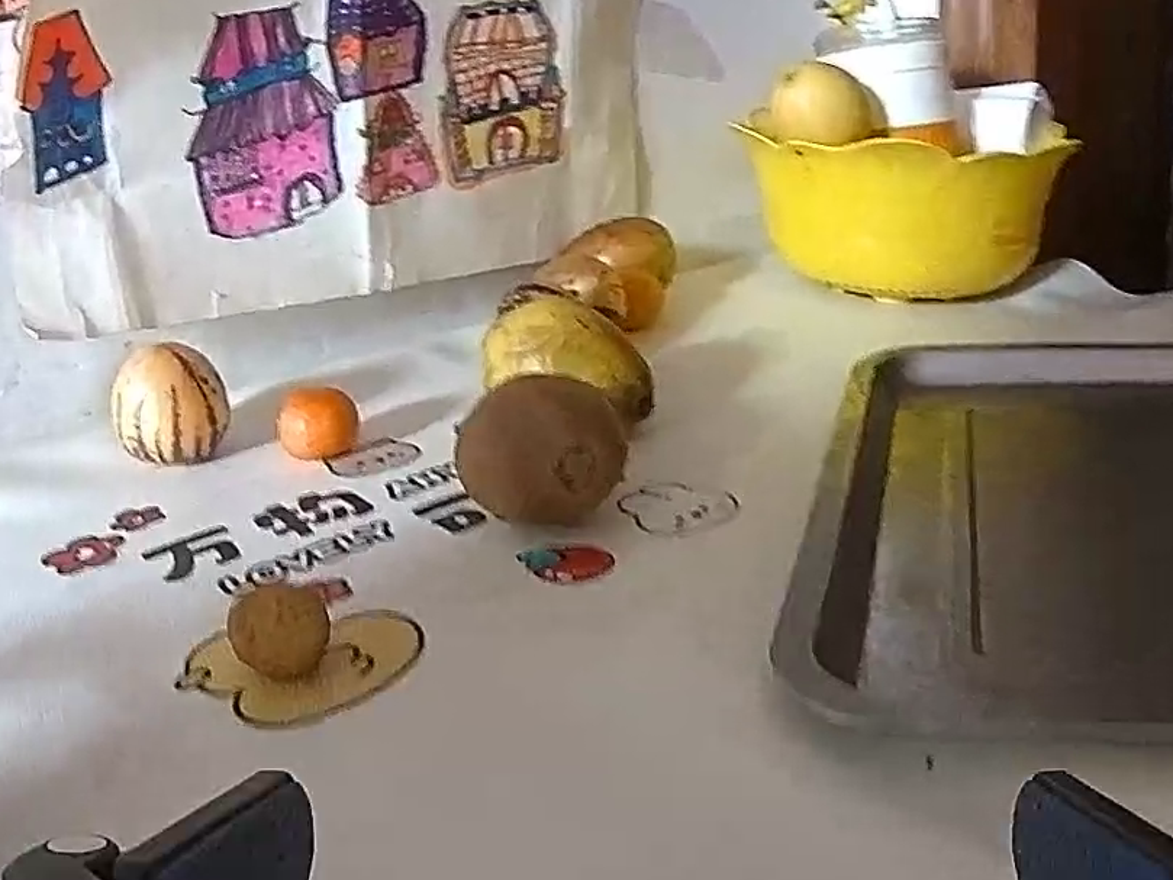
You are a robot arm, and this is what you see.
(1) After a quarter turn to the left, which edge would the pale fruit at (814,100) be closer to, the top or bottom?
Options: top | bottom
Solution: top
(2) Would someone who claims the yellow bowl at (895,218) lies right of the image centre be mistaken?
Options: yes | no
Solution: no
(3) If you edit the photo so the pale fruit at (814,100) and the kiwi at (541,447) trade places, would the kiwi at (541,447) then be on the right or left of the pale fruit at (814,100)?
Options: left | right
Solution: right
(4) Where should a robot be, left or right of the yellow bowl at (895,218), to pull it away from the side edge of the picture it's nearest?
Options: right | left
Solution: left
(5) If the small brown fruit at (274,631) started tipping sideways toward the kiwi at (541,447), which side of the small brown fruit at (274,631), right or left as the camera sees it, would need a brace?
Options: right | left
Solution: right
